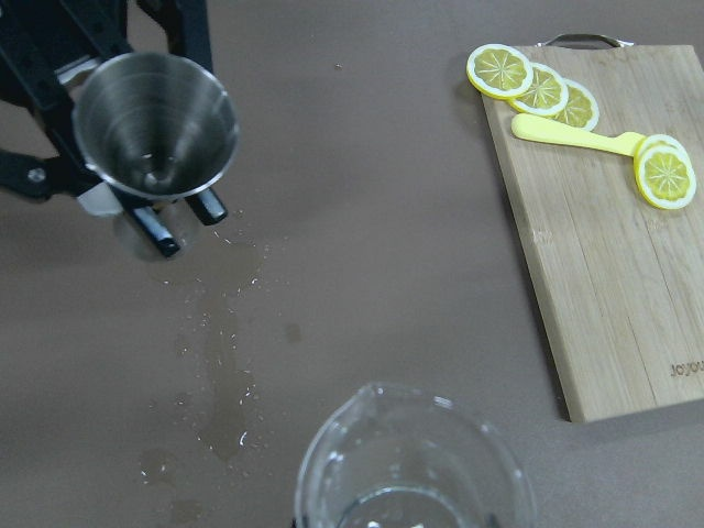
### Find the distance between the spot at <338, 89> and the camera. (Unit: cm)
It's 43.6 cm away.

### Find the distance between the spot at <108, 307> and the camera. (Unit: cm)
It's 34.6 cm away.

### Find the distance between the spot at <683, 86> and the camera. (Unit: cm)
It's 48.9 cm away.

